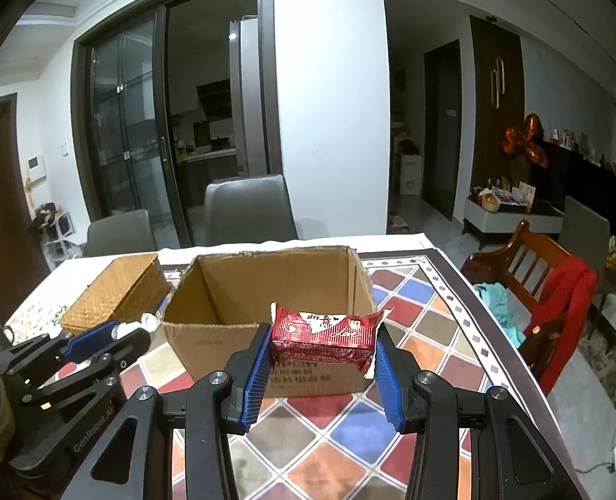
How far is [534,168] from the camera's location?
1739 mm

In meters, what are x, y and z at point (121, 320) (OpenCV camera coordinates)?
(-0.335, 0.121, 0.360)

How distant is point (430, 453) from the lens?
4.1cm

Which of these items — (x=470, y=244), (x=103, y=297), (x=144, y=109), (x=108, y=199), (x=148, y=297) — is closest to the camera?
(x=103, y=297)

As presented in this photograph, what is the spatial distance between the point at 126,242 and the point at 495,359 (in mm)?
1144

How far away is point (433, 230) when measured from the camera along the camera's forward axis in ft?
7.876

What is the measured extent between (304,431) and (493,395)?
0.279 meters

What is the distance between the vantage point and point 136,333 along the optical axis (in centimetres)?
14.1

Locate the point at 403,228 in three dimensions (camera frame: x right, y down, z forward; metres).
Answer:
(0.734, -0.168, 1.895)

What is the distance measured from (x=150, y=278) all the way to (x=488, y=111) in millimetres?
2697

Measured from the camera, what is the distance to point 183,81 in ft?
8.965

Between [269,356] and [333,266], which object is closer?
[269,356]

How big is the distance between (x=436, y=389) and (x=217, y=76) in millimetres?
3827

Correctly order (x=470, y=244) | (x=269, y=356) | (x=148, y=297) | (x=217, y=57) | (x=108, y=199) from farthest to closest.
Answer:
(x=217, y=57) → (x=470, y=244) → (x=108, y=199) → (x=148, y=297) → (x=269, y=356)

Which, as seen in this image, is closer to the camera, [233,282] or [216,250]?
[233,282]

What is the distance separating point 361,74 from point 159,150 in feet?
4.156

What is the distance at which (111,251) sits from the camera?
0.806 meters

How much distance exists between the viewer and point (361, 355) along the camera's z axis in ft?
0.320

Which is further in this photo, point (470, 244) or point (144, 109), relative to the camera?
point (470, 244)

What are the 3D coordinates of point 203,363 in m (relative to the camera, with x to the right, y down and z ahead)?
(-0.123, 0.130, 0.262)

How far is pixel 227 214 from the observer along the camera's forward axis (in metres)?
1.071

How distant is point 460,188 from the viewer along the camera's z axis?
90.91 inches

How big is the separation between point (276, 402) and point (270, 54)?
1.443 m
